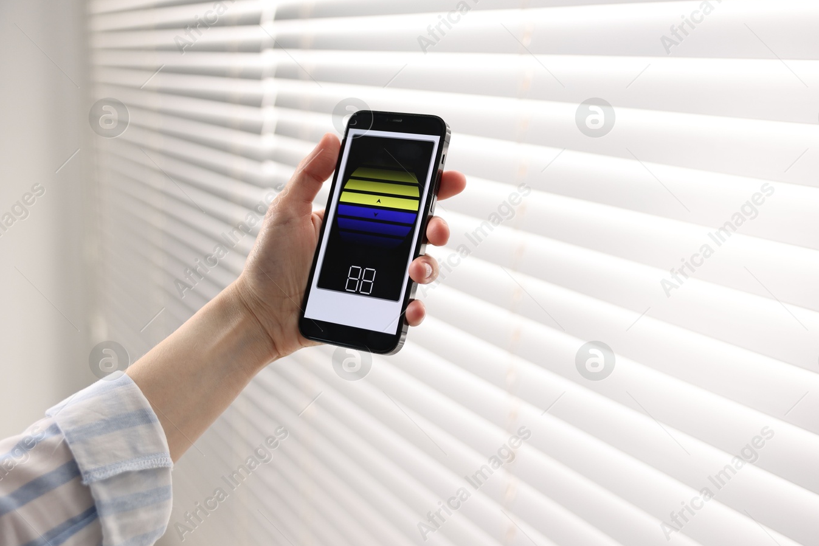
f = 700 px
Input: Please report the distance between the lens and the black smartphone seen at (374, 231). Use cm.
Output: It's about 42.4 cm away.
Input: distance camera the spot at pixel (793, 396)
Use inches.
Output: Depth: 12.4 in.
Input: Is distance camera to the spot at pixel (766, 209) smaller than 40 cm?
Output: yes
